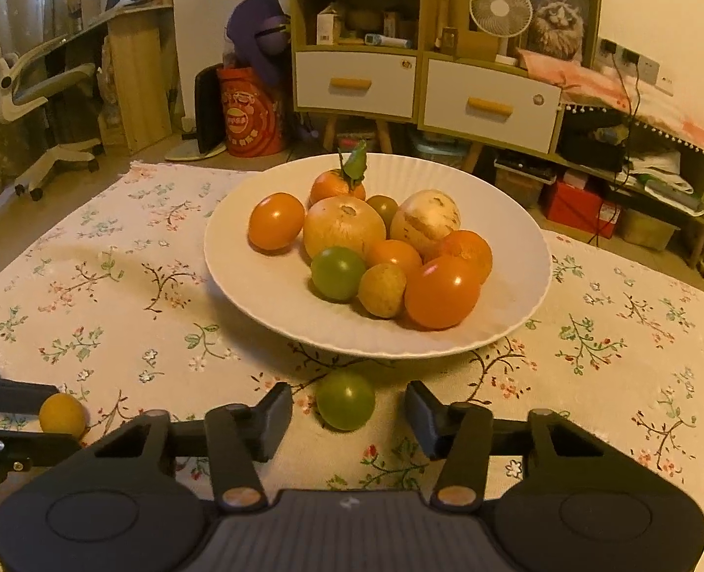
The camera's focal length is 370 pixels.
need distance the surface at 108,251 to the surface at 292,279 My estimate is 15.7 centimeters.
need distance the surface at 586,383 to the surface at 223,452 My estimate is 18.8 centimeters.
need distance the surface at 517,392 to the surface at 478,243 My estimate is 8.0 centimeters.
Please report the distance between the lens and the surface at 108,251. Maybe 23.6 centimeters.
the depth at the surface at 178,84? Somewhere near 148.2 centimeters.
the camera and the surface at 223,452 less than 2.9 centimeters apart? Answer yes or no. no
